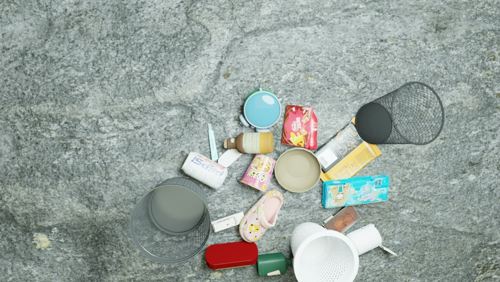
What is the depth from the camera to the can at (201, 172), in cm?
115.6
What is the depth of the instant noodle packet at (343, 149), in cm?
122.2
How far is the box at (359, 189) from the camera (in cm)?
121.4
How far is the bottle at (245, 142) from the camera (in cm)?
115.1
